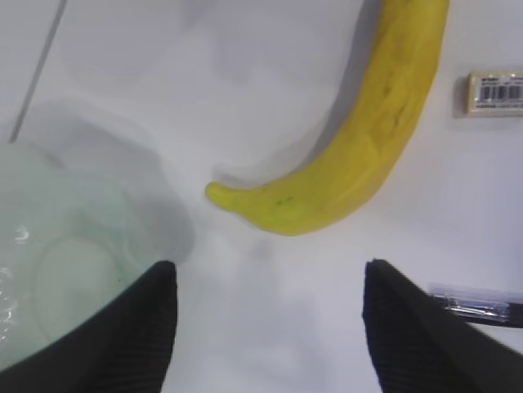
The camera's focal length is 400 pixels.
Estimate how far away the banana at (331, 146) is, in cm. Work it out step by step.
Physical span ≈ 14.1 cm
Endpoints: (257, 225), (444, 28)
Span in pixels = sqrt((444 - 257)^2 + (225 - 28)^2) = 272 px
Depth = focal length * physical span / span in pixels = 400 * 14.1 / 272 = 20.7 cm
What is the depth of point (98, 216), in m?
0.296
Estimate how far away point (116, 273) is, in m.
0.297
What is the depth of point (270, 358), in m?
0.260
